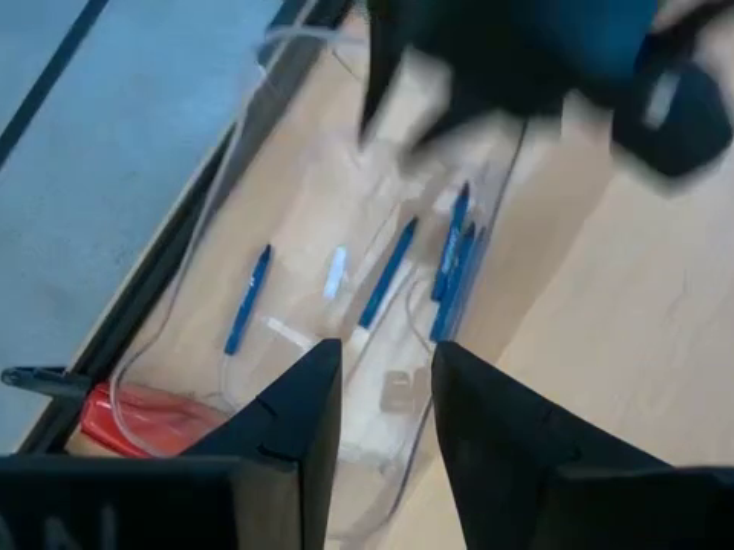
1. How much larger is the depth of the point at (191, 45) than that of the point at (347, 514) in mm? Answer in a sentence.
My estimate is 1116 millimetres.
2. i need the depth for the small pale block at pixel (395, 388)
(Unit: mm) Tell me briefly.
Depth: 347 millimetres.
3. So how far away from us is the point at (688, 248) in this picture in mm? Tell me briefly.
Depth: 333 millimetres.
